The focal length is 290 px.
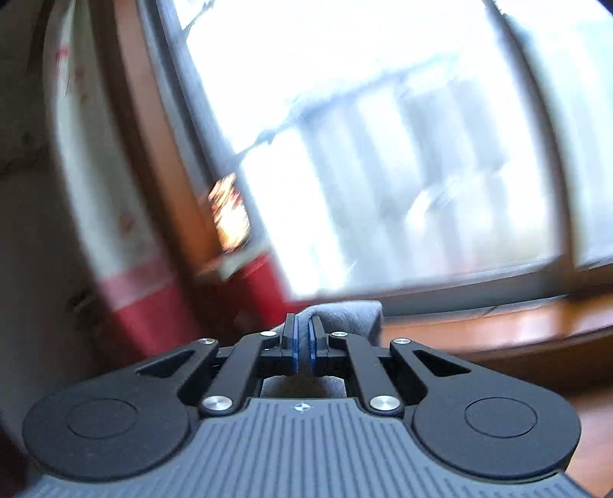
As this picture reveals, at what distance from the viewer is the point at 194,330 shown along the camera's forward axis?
58.7cm

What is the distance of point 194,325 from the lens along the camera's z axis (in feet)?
1.939

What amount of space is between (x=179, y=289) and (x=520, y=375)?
26.45 inches

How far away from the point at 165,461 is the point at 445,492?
5.4 centimetres

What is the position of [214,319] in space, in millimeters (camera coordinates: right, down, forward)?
(-221, 126, 610)

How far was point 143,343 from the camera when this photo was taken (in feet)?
1.655

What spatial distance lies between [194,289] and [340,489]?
2.034 ft

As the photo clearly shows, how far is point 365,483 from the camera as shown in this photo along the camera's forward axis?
41mm

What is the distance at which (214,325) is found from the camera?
2.009 feet

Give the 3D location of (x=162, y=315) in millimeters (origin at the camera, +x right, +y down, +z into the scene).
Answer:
(-322, 109, 544)

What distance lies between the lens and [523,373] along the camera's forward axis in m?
0.311

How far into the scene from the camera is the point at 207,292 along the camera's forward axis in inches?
23.55

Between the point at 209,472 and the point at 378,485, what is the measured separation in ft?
0.107

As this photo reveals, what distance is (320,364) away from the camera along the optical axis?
92 millimetres

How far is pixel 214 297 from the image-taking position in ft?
1.967

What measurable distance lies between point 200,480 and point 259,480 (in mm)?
11

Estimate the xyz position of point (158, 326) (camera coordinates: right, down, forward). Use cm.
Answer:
(-32.7, 13.3, 53.1)
